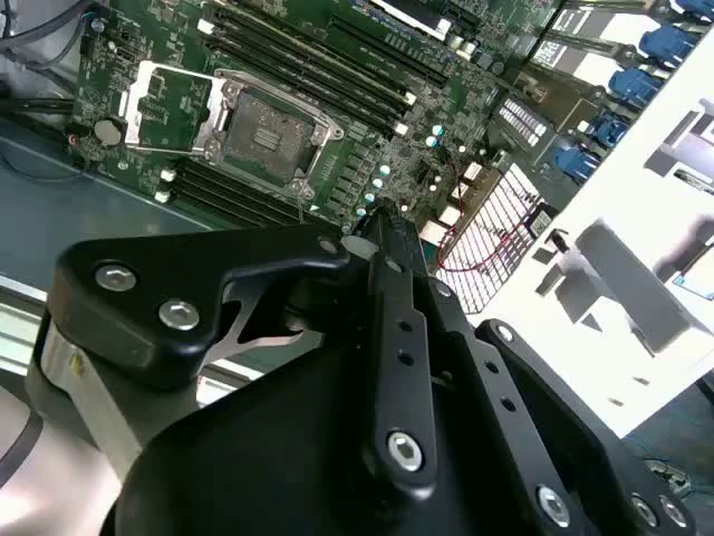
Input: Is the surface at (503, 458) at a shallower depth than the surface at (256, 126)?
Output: yes
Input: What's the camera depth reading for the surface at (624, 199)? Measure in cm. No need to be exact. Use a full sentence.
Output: The z-distance from the camera to the surface at (624, 199) is 37 cm.
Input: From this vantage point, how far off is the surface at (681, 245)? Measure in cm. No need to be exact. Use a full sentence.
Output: The surface at (681, 245) appears at a camera distance of 39 cm.
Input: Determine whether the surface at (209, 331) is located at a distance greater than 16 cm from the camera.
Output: no
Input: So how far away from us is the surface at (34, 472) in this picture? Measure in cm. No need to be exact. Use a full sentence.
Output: The camera is separated from the surface at (34, 472) by 37 cm.
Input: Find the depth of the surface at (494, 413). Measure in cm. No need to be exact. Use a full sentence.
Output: In camera coordinates, the surface at (494, 413) has a depth of 8 cm.
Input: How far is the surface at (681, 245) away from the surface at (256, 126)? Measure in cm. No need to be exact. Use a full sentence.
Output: The direct distance between the surface at (681, 245) and the surface at (256, 126) works out to 38 cm.
